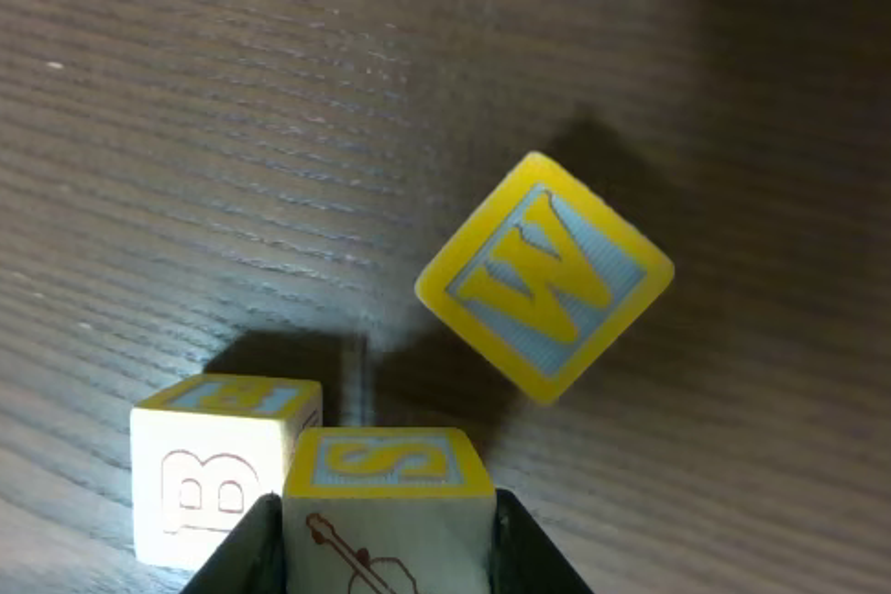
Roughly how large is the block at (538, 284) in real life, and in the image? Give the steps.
Physical span ≈ 3.0 cm
Edges: (479, 351), (607, 207)
Span in the image = sqrt((607 - 479)^2 + (351 - 207)^2) = 193 px
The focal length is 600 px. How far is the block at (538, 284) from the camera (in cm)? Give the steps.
Depth = focal length * physical span / span in the image = 600 * 3.0 / 193 = 9.3 cm
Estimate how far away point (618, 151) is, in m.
0.117
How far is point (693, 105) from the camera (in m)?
0.114
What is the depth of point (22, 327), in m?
0.141
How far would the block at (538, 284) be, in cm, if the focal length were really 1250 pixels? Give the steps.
Depth = focal length * physical span / span in the image = 1250 * 3.0 / 193 = 19.4 cm
